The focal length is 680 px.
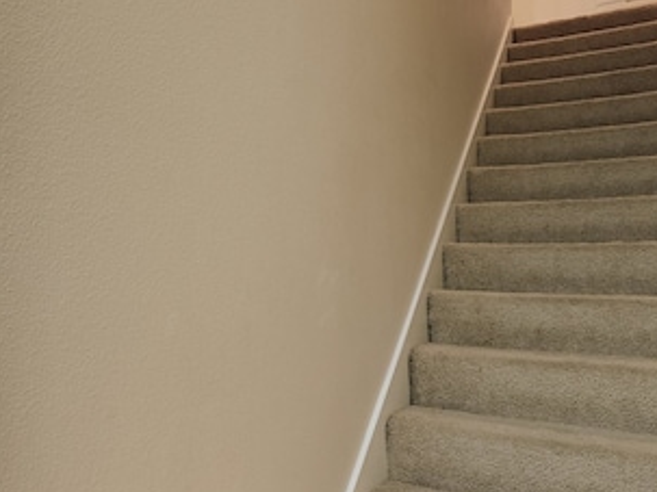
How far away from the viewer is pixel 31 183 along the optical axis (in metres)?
0.76

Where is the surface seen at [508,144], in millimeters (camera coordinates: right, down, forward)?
(766, -448, 3236)

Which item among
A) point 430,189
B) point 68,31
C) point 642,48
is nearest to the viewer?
point 68,31

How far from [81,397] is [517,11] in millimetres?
6124

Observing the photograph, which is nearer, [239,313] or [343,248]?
[239,313]

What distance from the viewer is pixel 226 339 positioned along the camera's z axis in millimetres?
1170

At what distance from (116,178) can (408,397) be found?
4.71ft

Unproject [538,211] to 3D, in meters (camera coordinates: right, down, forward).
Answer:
(0.76, -0.12, 2.73)

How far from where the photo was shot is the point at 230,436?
118cm

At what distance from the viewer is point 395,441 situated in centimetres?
191

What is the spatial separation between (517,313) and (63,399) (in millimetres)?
1734

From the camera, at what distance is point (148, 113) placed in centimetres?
98

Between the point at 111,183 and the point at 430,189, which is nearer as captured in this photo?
the point at 111,183

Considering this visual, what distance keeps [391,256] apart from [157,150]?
115cm

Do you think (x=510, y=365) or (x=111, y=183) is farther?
(x=510, y=365)

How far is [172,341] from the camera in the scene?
3.35ft

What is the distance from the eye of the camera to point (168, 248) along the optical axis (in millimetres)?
1014

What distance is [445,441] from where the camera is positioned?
74.1 inches

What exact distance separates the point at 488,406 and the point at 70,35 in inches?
64.2

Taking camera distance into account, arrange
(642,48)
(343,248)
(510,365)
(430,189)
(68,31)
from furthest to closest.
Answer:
1. (642,48)
2. (430,189)
3. (510,365)
4. (343,248)
5. (68,31)

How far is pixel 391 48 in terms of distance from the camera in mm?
2095

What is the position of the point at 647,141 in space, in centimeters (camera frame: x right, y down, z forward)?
(125, -41, 305)

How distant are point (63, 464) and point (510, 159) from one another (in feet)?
9.05
